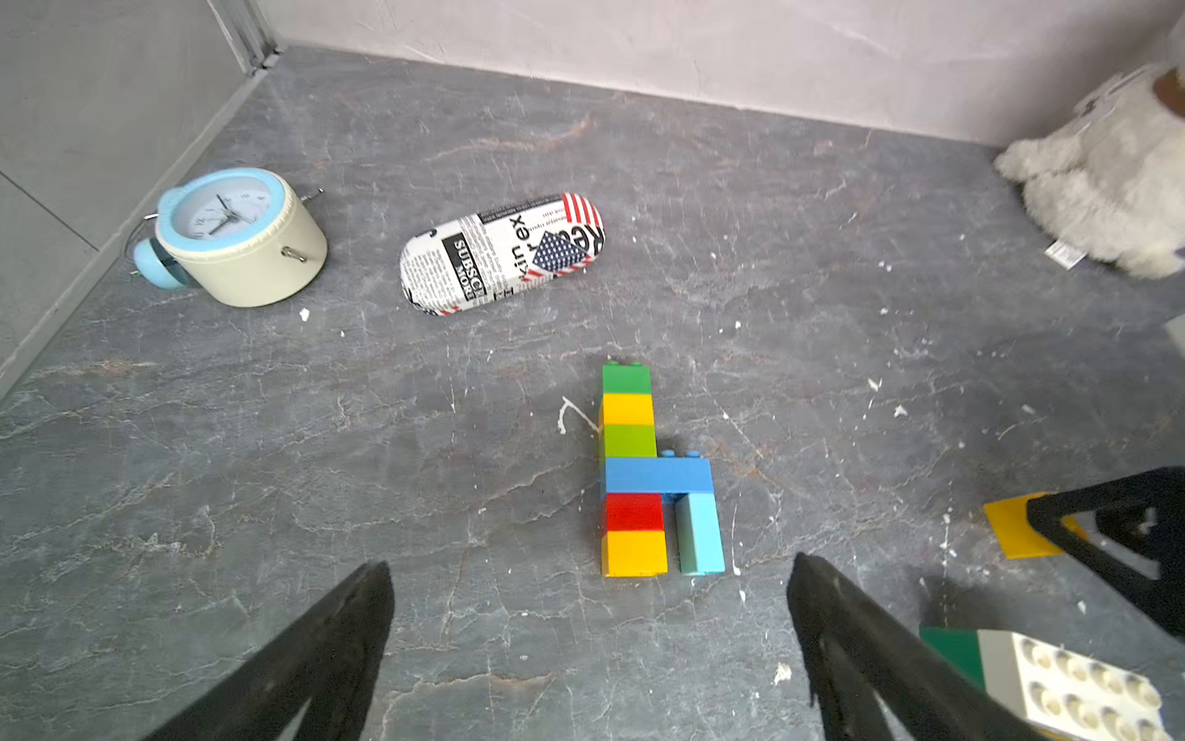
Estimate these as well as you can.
Between the alarm clock and the yellow brick near (631, 551), which one is actually bigger? alarm clock
Is the yellow brick near (631, 551) found to the left or right of the alarm clock in this wrist-cam image? right
What horizontal direction, left or right, takes the green brick near (623, 379) to the alarm clock in this picture? left
When the alarm clock is moved to the green brick near (623, 379), is the motion up or down in the image? down
The green brick near (623, 379) remains still. In the picture, must the yellow brick near (631, 551) travel down or up to get to it? up
